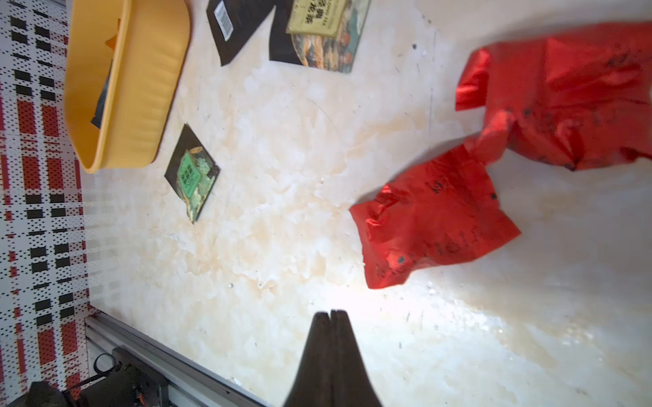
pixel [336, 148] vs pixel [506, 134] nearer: Pixel [506, 134].
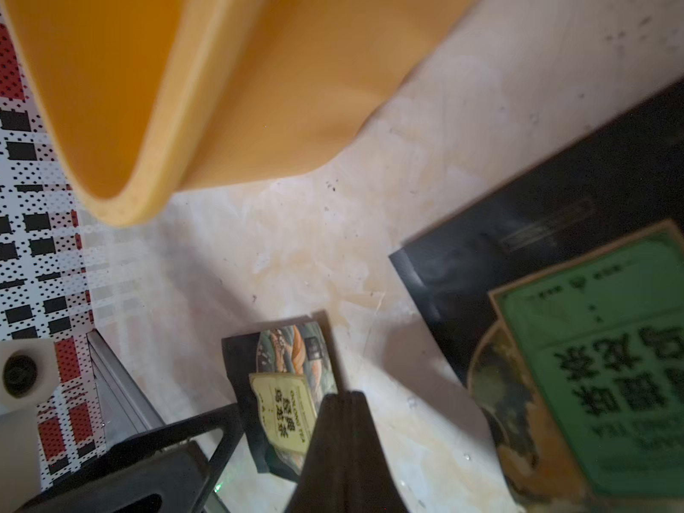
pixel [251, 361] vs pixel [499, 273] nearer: Pixel [499, 273].
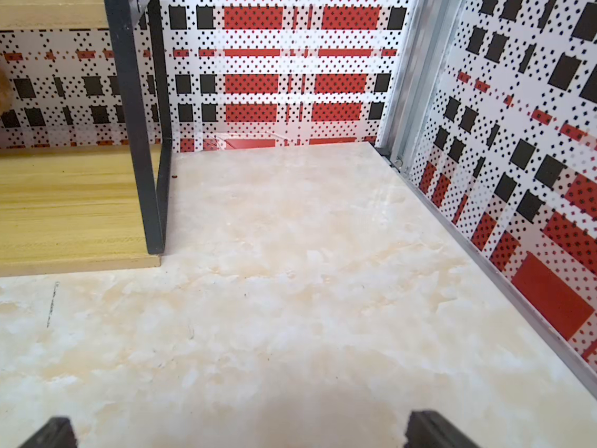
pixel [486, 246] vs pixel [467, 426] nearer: Pixel [467, 426].
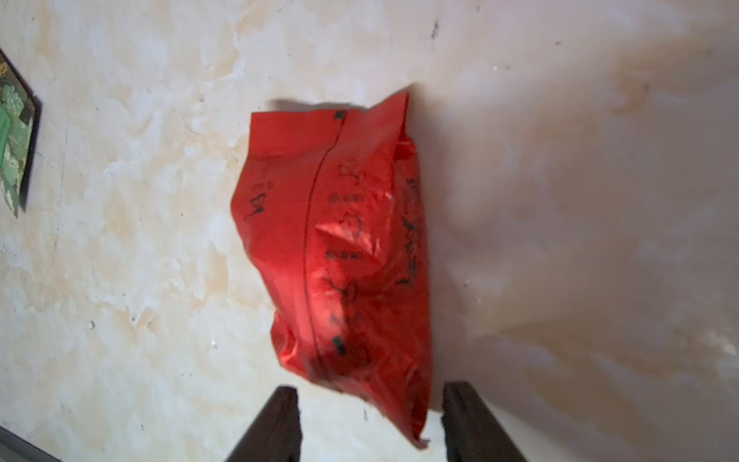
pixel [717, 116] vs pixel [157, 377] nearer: Pixel [717, 116].
